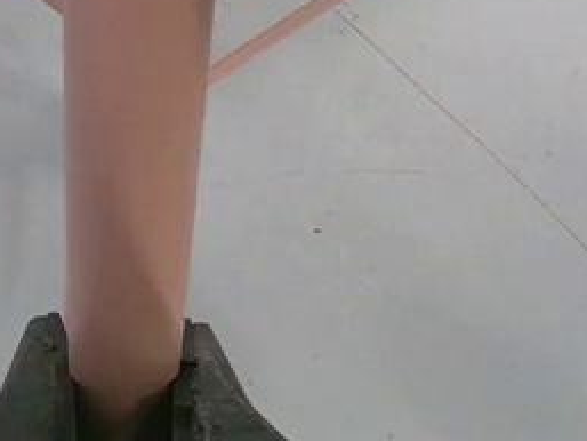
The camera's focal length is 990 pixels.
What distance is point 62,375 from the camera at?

approx. 114mm

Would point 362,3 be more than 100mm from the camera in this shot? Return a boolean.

true

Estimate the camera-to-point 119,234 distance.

approx. 96mm

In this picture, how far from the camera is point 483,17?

approx. 333mm

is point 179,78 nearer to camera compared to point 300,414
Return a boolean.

true

